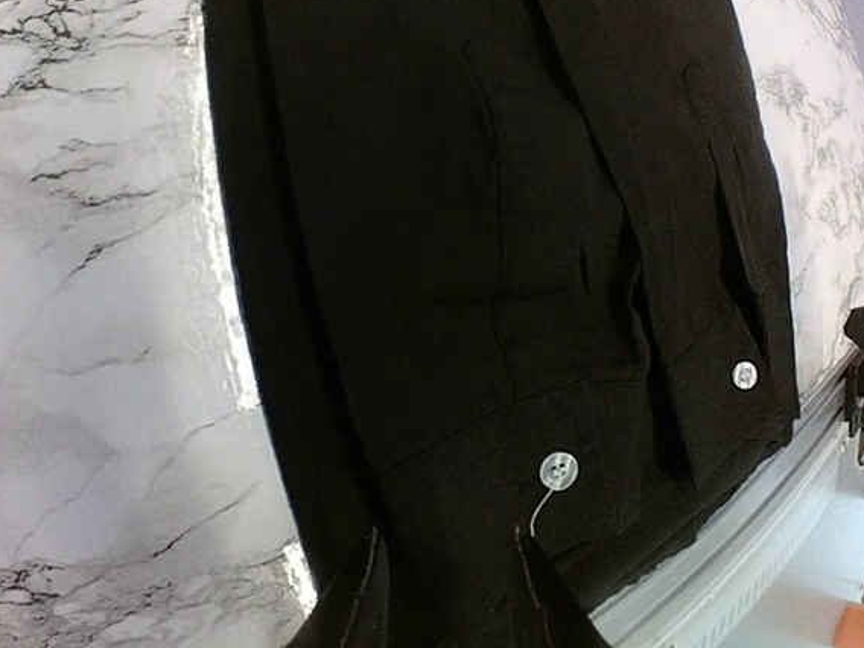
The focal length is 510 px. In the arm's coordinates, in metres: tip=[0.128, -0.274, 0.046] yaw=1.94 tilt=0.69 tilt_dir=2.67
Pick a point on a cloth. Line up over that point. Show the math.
Cloth: at (489, 137)
Where the gripper would land: (378, 506)
Error right in the picture ≈ 0.037 m
Error up in the picture ≈ 0.097 m
Picture right, in the arm's axes = (cos(yaw), sin(yaw)) = (cos(1.94), sin(1.94)) = (-0.361, 0.933)
Picture up, in the arm's axes = (-sin(yaw), cos(yaw)) = (-0.933, -0.361)
Move = error right * picture right + error up * picture up = 0.037 * (-0.361, 0.933) + 0.097 * (-0.933, -0.361) = (-0.104, 0.000) m
Target = tip + move = (0.128, -0.274) + (-0.104, 0.000) = (0.024, -0.274) m
Distance to move = sqrt((-0.104)^2 + 0.000^2) = 0.104 m
Lined up to begin with (within 0.02 m)? 0.104 >= 0.02, so no
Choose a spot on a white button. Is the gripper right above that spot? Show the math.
White button: at (560, 466)
Where the gripper would land: (378, 506)
Error right in the picture ≈ 0.055 m
Error up in the picture ≈ 0.001 m
Picture right, in the arm's axes = (cos(yaw), sin(yaw)) = (cos(1.94), sin(1.94)) = (-0.361, 0.933)
Picture up, in the arm's axes = (-sin(yaw), cos(yaw)) = (-0.933, -0.361)
Move = error right * picture right + error up * picture up = 0.055 * (-0.361, 0.933) + 0.001 * (-0.933, -0.361) = (-0.021, 0.051) m
Target = tip + move = (0.128, -0.274) + (-0.021, 0.051) = (0.107, -0.223) m
Distance to move = sqrt((-0.021)^2 + 0.051^2) = 0.055 m
Lined up (within 0.02 m)? 0.055 >= 0.02, so no
